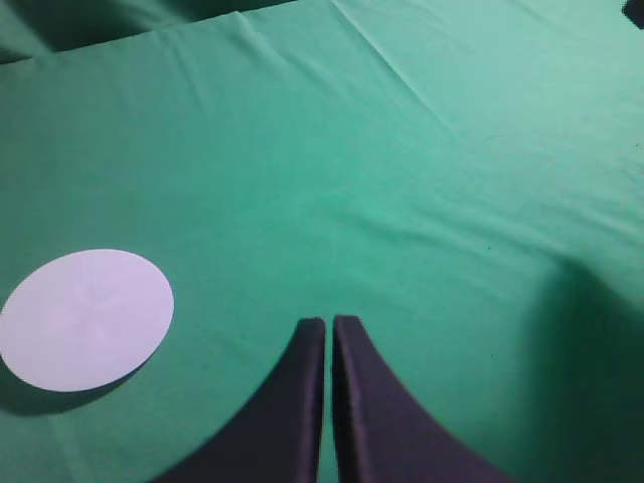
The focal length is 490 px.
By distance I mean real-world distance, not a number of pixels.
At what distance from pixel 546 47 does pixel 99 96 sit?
1.700 ft

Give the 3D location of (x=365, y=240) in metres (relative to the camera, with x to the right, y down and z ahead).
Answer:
(0.036, 0.013, 0.412)

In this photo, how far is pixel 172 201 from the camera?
44.7 centimetres

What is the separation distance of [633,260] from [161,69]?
0.516m

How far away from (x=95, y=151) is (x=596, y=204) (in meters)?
0.468

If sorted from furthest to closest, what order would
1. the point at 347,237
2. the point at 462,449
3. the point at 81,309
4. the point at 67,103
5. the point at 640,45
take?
the point at 640,45
the point at 67,103
the point at 347,237
the point at 81,309
the point at 462,449

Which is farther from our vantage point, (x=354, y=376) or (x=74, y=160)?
(x=74, y=160)

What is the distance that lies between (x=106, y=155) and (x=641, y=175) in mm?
501

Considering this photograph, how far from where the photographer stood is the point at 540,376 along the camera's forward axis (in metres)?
0.334

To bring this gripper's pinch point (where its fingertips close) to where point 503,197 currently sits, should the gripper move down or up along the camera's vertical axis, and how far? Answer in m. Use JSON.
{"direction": "up", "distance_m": 0.056}

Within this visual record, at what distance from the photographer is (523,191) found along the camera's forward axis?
1.450ft

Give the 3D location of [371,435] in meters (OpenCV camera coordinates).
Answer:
(0.007, 0.030, 0.071)

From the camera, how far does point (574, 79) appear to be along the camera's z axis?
0.548m

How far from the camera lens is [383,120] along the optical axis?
1.682 ft

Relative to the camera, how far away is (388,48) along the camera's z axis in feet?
1.969

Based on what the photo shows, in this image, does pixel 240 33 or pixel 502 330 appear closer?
pixel 502 330

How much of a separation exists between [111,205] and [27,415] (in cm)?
18.5

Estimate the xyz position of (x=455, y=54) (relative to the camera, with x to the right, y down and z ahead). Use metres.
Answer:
(0.157, -0.200, 0.587)

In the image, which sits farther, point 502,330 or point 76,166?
point 76,166

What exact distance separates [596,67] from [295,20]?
36.5cm

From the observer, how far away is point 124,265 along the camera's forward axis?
39.5cm

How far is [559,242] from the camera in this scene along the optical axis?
406mm

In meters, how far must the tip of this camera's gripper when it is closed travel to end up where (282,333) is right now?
0.245

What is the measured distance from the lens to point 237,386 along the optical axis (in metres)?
0.335

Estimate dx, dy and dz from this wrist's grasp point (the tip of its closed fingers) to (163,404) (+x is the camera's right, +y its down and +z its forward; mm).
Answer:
(-107, 86, 208)

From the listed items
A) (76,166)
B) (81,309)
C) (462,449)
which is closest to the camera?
(462,449)

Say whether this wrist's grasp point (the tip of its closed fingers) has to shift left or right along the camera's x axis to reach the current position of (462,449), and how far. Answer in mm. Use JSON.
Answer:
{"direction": "right", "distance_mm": 17}
